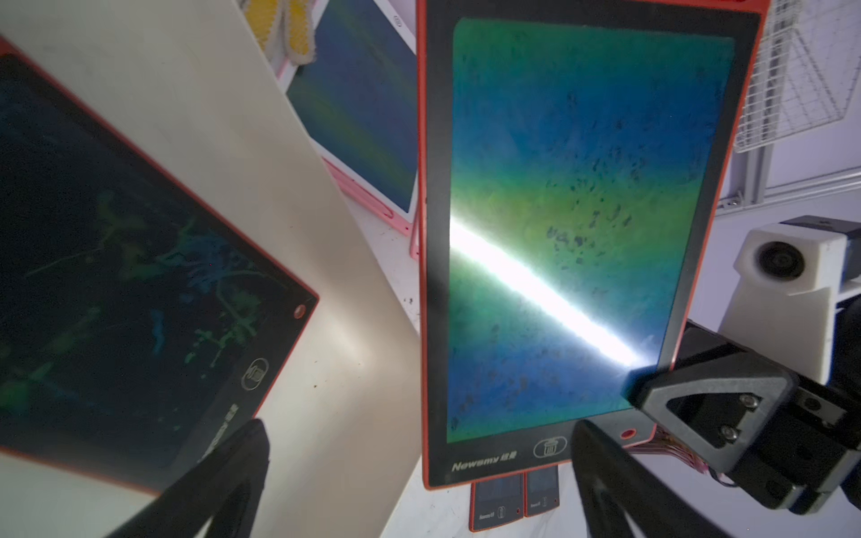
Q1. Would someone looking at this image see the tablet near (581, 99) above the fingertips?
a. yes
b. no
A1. a

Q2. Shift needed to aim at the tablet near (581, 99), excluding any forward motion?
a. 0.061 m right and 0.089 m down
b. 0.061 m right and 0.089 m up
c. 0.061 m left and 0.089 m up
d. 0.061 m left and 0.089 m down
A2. b

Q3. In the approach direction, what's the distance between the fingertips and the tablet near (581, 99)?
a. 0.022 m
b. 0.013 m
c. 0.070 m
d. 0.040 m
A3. c

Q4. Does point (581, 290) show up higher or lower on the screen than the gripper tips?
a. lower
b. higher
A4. b

